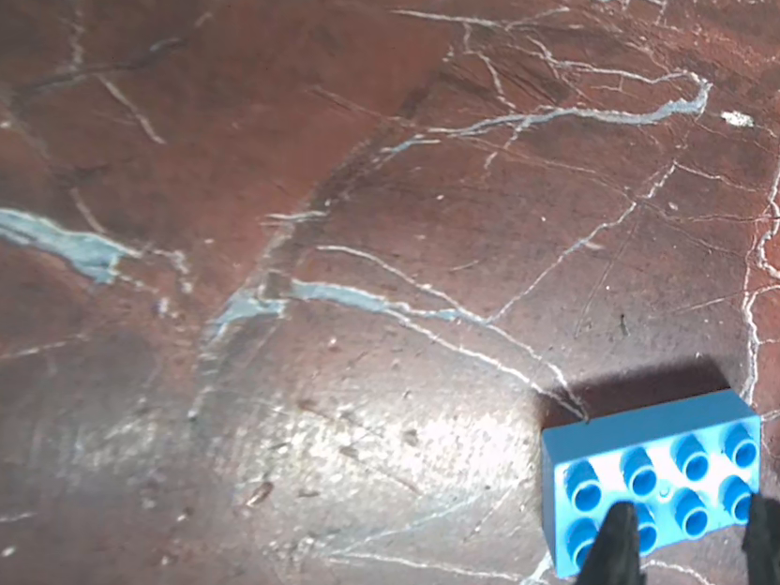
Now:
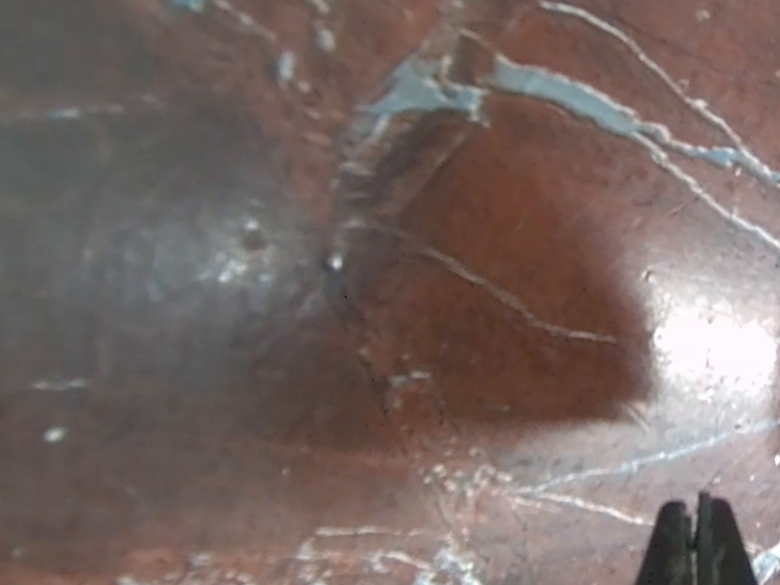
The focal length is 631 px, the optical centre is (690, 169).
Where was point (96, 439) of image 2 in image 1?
[35, 551]
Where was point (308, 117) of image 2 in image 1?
[177, 331]
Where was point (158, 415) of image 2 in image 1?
[79, 530]
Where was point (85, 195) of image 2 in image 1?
[39, 396]
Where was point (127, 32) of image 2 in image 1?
[69, 301]
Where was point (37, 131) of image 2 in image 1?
[12, 364]
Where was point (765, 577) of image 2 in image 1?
out of view
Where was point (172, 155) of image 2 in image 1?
[93, 365]
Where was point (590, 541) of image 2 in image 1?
out of view
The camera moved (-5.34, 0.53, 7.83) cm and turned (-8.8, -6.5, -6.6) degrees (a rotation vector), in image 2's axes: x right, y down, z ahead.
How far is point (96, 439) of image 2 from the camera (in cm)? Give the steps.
Same point in image 1: (35, 551)
Lens distortion: small, but non-square pixels can throw off triangulation
Estimated depth ~ 8.7 cm
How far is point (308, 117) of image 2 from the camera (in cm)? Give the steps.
Same point in image 1: (177, 331)
Lens distortion: small, but non-square pixels can throw off triangulation
Estimated depth ~ 8.3 cm
